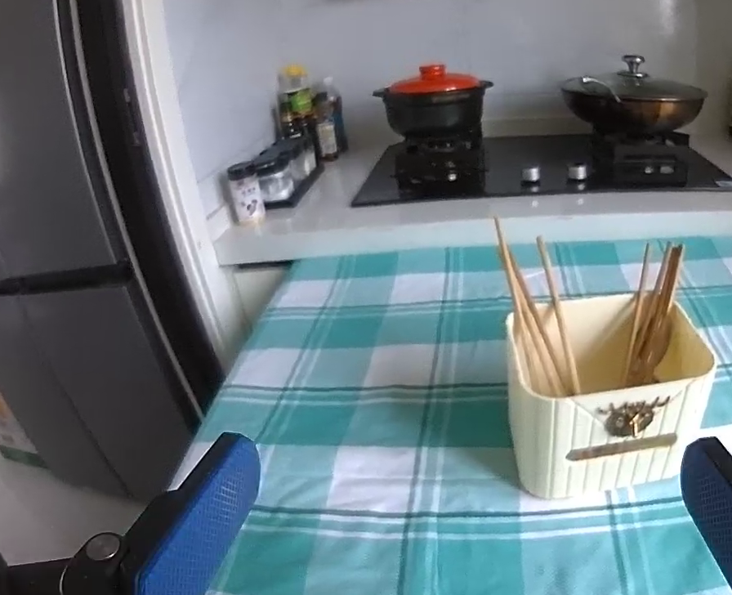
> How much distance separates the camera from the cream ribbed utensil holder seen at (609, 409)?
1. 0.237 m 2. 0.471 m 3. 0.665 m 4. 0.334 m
4. 0.334 m
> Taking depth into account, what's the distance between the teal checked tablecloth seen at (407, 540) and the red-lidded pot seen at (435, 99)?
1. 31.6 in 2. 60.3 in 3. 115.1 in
1. 31.6 in
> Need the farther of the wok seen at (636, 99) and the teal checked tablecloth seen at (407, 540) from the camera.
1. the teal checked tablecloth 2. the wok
2. the wok
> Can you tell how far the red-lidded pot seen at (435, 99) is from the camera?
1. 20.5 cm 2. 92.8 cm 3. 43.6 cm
2. 92.8 cm
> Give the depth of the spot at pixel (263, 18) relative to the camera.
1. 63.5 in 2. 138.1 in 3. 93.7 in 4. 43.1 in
4. 43.1 in
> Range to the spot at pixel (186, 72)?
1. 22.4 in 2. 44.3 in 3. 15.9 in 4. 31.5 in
4. 31.5 in
